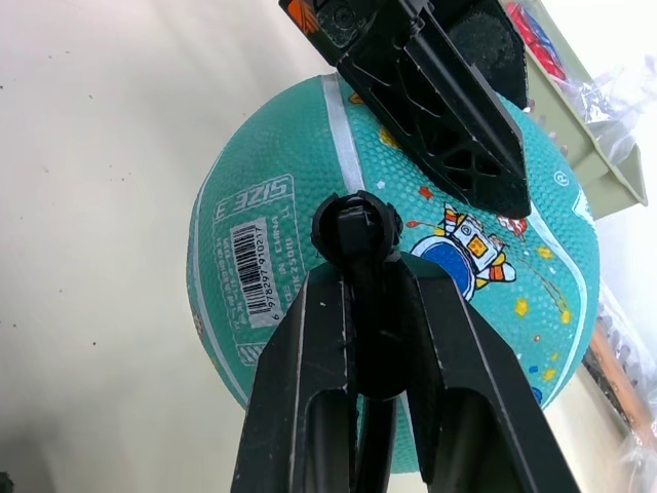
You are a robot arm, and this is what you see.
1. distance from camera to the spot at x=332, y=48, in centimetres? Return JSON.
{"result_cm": 9.9}
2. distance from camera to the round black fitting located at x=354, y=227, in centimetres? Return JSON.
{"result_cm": 8.6}
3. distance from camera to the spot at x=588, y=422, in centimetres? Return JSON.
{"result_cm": 42.0}
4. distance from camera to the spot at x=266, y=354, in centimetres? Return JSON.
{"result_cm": 6.7}
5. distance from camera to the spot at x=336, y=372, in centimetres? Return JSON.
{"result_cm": 6.1}
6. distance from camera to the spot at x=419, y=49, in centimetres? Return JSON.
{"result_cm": 9.4}
